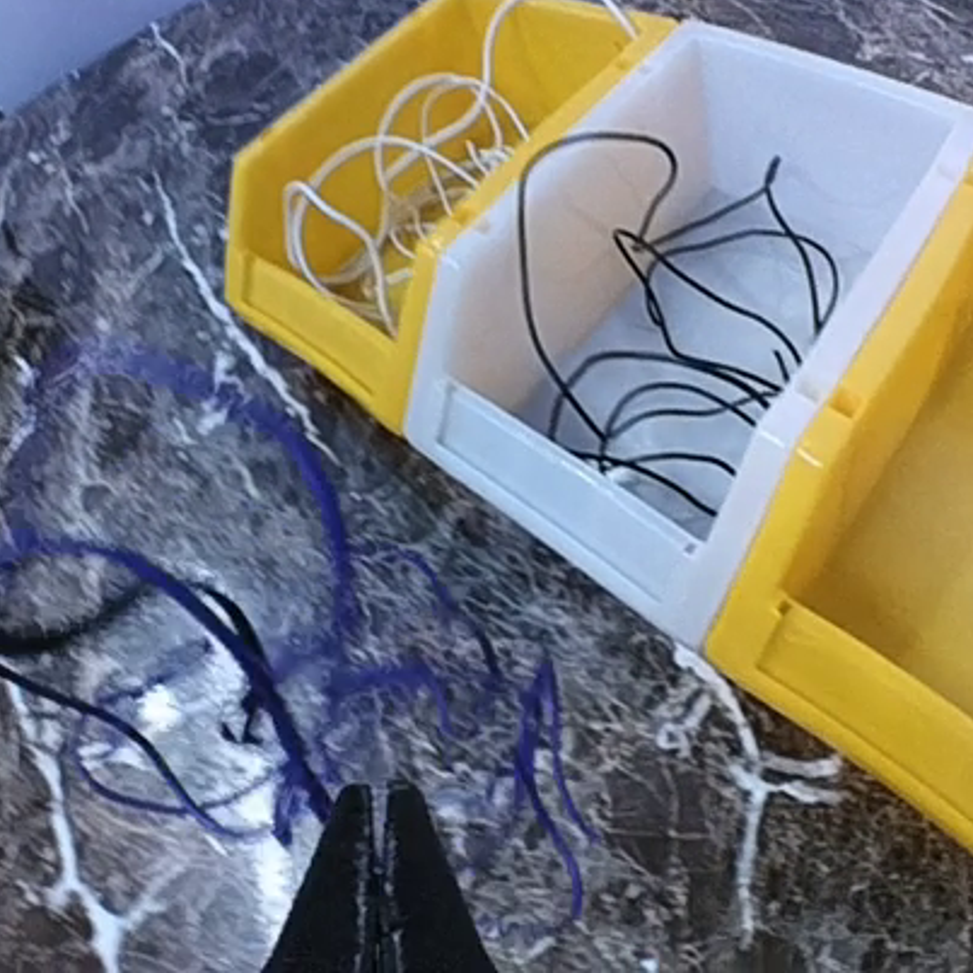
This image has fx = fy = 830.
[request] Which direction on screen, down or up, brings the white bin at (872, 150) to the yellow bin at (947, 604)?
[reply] down
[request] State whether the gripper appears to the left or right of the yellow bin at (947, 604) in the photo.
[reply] left
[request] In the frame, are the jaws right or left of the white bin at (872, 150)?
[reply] left
